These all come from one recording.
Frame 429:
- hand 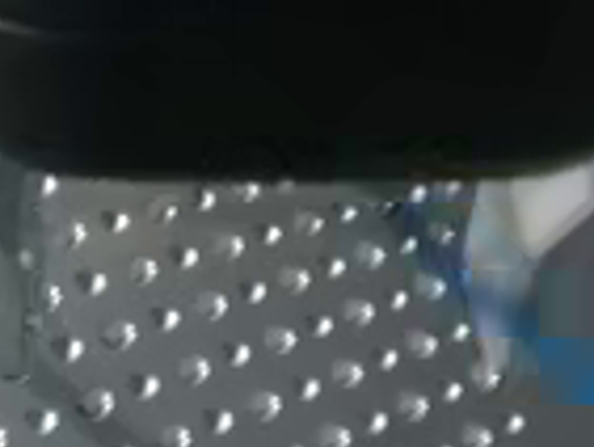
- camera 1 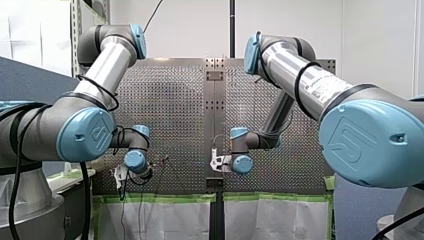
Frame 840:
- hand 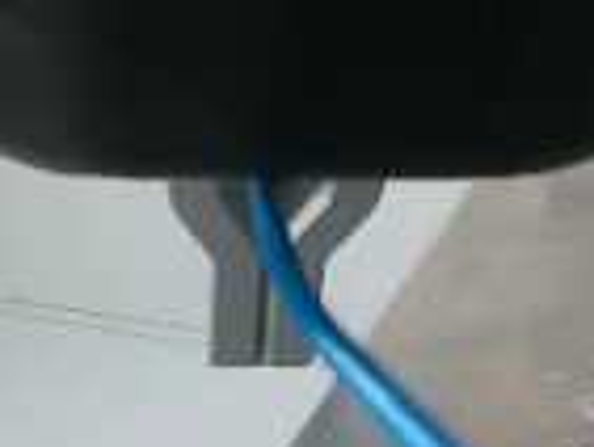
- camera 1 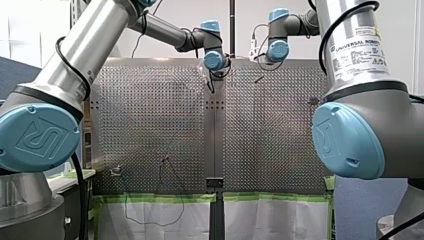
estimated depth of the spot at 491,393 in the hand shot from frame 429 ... 0.348 metres.
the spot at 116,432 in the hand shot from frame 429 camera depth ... 0.284 metres.
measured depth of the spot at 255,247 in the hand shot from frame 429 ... 0.334 metres.
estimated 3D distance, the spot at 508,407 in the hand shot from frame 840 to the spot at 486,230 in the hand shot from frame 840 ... 0.093 metres.
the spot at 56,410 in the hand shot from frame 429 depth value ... 0.280 metres.
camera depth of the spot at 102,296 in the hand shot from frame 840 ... 1.654 metres.
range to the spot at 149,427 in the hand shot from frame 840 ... 1.470 metres.
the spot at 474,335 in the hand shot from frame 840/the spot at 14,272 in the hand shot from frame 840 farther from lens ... The spot at 14,272 in the hand shot from frame 840.
